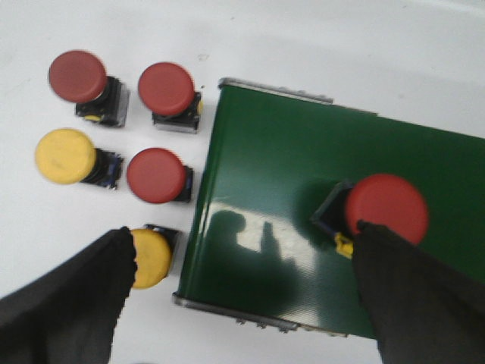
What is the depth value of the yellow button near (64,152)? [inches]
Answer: 9 inches
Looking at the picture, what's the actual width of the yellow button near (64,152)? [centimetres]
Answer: 4 centimetres
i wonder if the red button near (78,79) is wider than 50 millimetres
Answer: no
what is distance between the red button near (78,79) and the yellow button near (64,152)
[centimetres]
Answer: 5 centimetres
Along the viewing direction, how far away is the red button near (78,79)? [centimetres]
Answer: 25 centimetres
